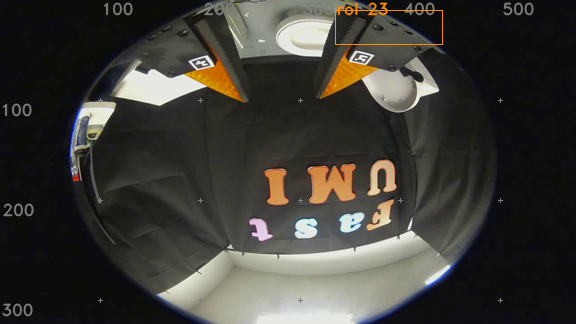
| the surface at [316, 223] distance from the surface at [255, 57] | 192.3 cm |
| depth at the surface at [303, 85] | 113.5 cm |
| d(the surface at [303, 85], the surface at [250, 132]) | 65.7 cm |
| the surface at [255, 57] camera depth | 112.2 cm |
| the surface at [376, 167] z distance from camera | 113.6 cm |
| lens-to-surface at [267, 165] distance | 119.1 cm |
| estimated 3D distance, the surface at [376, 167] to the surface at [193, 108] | 173.2 cm |
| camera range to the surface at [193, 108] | 107.0 cm |
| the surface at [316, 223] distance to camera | 120.0 cm |
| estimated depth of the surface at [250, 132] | 118.0 cm |
